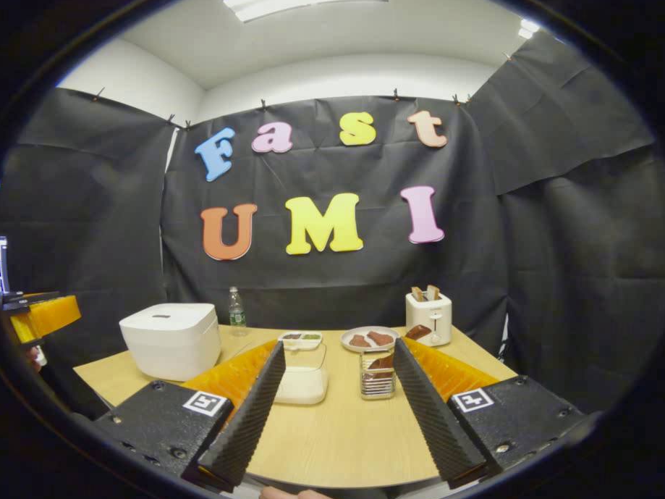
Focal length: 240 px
How far away does the small divided dish at (301, 340) sit from the point where this was shot? [millimetres] No need to be exact.
Answer:
756
I'd like the distance from the camera to the white rice cooker at (170, 337). [millimetres] No need to be exact.
Answer:
386
Which of these two is further from the camera: the spot at (458, 257), the spot at (422, 355)?
Answer:
spot at (458, 257)
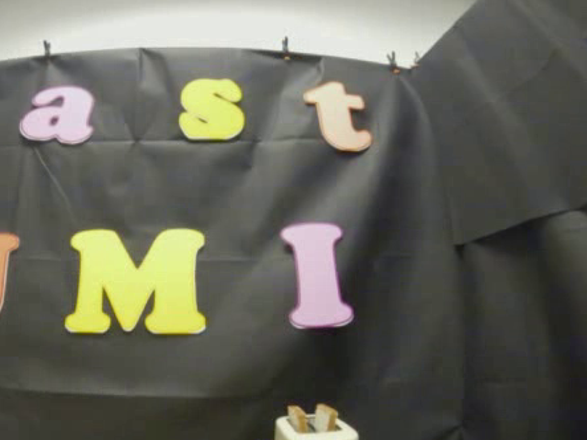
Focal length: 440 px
How far away does the spot at (44, 300) sit from the point where this was shot? [millimetres] No need to be exact.
Answer:
904
I'd like the distance from the camera to the spot at (184, 62). [millimetres] No need to be exact.
Answer:
1276
Which of these two is further from the camera: the spot at (123, 385), the spot at (374, 16)?
Answer:
spot at (374, 16)
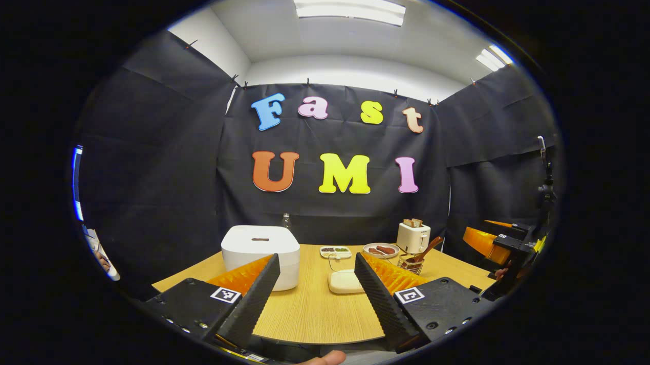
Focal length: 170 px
How far away does the white rice cooker at (260, 252) sit from the point where this was shot? [millimetres] No need to be exact.
Answer:
354
I'd like the distance from the camera to the wooden spoon at (431, 246). [millimetres] No need to be exact.
Answer:
450
Which of these two is further from the camera: the spot at (435, 214), the small divided dish at (335, 250)?
Answer:
spot at (435, 214)
